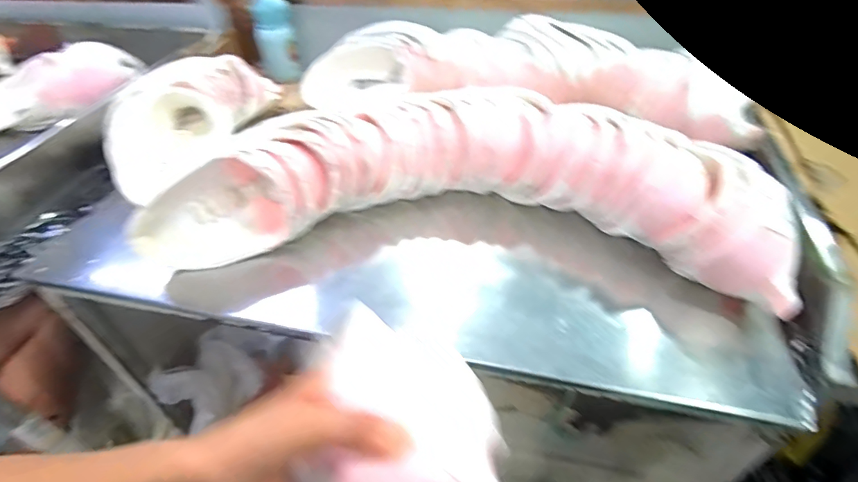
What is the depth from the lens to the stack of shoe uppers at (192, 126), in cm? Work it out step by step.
Edge pixels: (119, 192), (270, 79)
Actual size parallel to the image plane ≈ 34.2 cm
Size in the image = √((270 - 119)² + (192 - 79)²) = 189 px
Focal length ≈ 450 px
Depth = focal length · actual size / size in the image = 450 · 34.2 / 189 = 81.4 cm
